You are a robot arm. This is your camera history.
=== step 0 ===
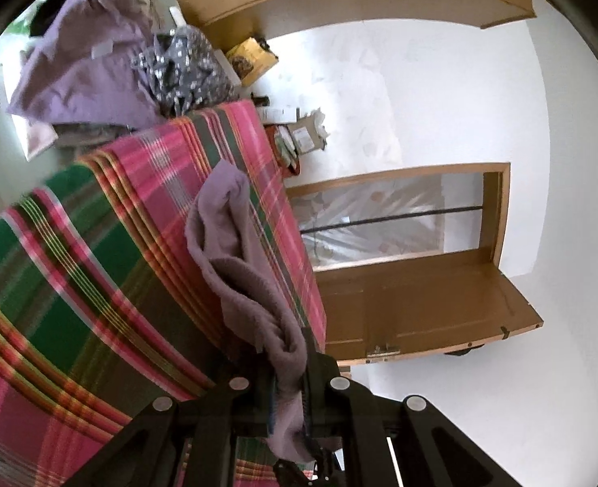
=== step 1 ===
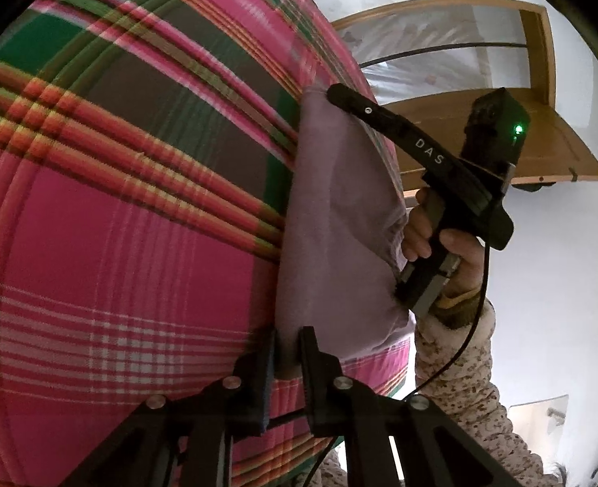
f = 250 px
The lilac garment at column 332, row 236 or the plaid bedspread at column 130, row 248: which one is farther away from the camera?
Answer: the lilac garment
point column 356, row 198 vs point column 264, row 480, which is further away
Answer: point column 356, row 198
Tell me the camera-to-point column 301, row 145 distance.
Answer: 15.6 centimetres
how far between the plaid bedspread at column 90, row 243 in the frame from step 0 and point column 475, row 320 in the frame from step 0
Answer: 158.4 centimetres
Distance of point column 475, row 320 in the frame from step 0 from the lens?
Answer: 111.6 centimetres
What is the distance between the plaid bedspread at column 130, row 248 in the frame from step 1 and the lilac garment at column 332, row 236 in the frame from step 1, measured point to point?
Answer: 13.0 centimetres
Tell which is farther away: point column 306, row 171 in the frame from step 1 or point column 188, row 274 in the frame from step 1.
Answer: point column 306, row 171 in the frame from step 1
